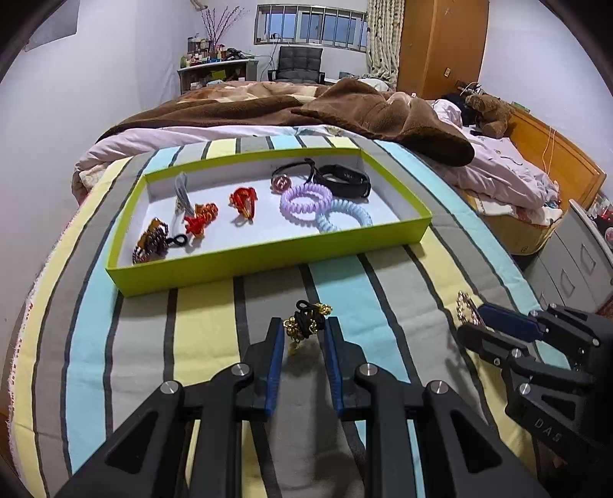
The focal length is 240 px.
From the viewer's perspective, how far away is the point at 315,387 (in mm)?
124

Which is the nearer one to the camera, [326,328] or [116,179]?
[326,328]

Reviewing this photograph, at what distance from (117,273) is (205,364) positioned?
8.9 centimetres

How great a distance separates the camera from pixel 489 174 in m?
0.533

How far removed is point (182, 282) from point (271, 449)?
126mm

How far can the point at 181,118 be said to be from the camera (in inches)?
20.55

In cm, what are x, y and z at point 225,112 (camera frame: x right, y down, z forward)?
(-23.3, -45.9, 58.0)

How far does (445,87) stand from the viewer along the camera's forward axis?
1.265 metres

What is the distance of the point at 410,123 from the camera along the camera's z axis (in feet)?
1.547

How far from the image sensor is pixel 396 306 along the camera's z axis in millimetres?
165

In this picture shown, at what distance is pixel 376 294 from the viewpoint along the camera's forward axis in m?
0.171

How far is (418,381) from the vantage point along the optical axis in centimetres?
12.7

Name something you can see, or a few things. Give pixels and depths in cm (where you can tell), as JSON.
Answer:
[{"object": "brown blanket", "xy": [345, 111], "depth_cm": 58.5}, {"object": "teddy bear", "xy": [487, 112]}, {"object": "green tray", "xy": [264, 261], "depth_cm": 16.7}]

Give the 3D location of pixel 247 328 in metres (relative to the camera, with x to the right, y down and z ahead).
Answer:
(-0.036, 0.042, 0.146)

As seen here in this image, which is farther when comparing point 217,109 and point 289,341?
point 217,109

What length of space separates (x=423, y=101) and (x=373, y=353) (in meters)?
0.728

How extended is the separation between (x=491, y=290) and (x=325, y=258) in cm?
17.4
